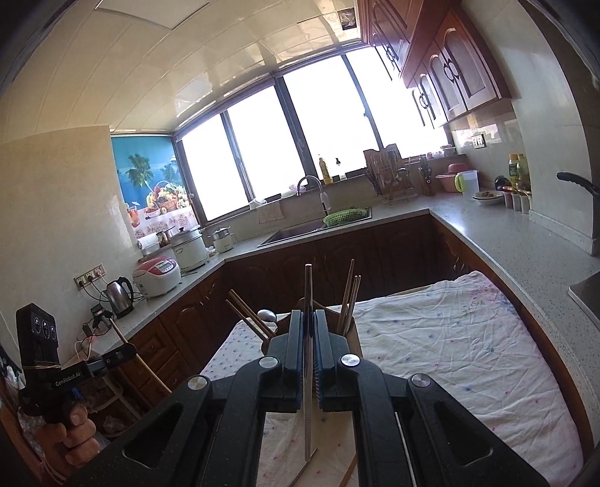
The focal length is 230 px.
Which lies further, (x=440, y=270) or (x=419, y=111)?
(x=419, y=111)

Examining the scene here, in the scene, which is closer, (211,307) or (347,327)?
(347,327)

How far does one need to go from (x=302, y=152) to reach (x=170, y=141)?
1549 mm

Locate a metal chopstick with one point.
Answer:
(308, 375)

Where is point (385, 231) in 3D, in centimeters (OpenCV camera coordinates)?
(46.6, -14.4, 127.1)

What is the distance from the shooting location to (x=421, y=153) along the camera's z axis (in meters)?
1.624

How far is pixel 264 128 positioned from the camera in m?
1.933

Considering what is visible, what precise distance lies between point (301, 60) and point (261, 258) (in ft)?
6.019

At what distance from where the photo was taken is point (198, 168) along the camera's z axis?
223.1 cm

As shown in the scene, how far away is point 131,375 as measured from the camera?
0.749m

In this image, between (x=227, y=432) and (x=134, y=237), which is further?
(x=134, y=237)

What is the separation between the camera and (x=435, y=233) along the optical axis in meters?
1.135

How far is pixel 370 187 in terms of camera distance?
167.3 centimetres

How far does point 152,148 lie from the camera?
5.902 ft

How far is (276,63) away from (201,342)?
234.2 centimetres

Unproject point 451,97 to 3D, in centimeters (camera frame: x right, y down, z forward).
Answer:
(74.8, -81.5, 78.4)

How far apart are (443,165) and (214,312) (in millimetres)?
1983

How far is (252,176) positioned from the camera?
2.140 metres
